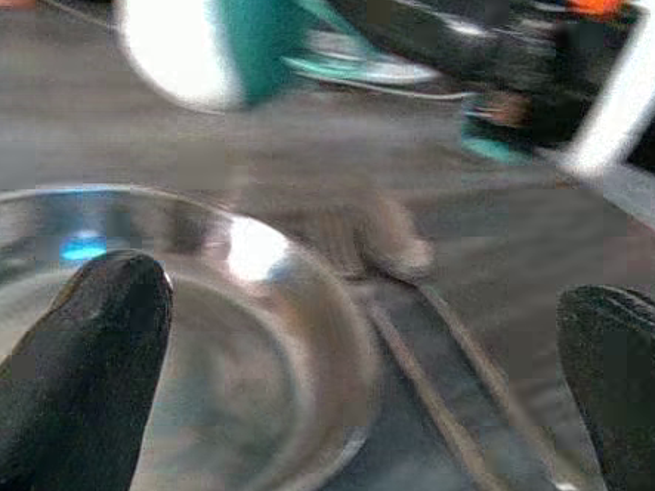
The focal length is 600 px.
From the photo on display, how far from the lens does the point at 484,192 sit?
17.57 inches

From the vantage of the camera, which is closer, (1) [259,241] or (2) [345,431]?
(2) [345,431]

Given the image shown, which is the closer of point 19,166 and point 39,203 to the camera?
point 39,203

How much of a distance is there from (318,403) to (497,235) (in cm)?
21.7

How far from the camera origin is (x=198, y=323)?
237 mm

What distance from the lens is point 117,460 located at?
75 mm

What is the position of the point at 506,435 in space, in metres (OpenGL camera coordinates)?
(0.072, -0.077, -0.240)

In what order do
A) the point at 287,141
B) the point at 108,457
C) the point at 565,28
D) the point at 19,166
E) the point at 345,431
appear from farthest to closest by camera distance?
the point at 287,141
the point at 19,166
the point at 345,431
the point at 565,28
the point at 108,457

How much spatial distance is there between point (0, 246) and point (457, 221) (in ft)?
0.878

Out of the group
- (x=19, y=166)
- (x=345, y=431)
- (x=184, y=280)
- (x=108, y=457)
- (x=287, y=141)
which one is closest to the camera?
(x=108, y=457)

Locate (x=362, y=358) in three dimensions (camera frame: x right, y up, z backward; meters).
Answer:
(0.013, -0.042, -0.222)

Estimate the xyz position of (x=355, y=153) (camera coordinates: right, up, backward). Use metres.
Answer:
(0.020, 0.067, -0.442)

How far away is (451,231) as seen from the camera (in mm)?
376

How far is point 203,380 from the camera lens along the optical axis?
21.7 centimetres

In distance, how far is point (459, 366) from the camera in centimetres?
26.8

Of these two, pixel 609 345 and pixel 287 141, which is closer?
pixel 609 345

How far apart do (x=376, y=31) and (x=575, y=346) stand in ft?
0.364

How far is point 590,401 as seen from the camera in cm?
8.9

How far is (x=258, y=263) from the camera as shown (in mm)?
256

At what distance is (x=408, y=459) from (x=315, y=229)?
14.5 centimetres

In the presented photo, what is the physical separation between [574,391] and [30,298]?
196mm

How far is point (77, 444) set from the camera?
6.3cm
